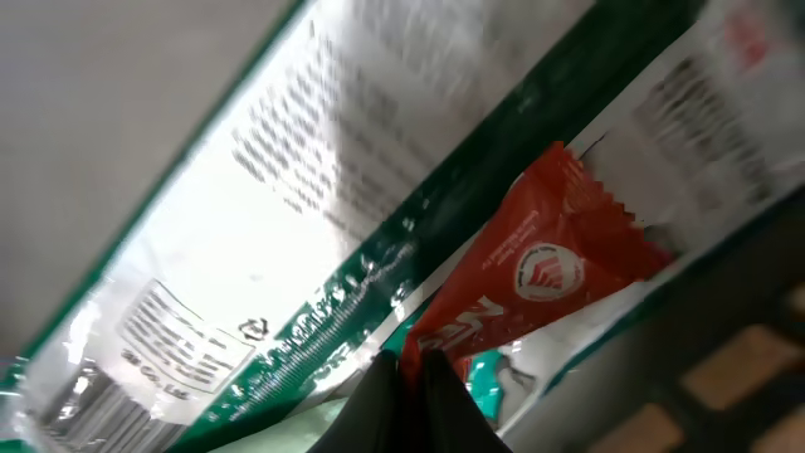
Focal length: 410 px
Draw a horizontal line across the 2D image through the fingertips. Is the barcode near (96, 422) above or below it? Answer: below
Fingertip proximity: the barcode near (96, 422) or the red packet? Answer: the red packet
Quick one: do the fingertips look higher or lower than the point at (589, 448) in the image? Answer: higher
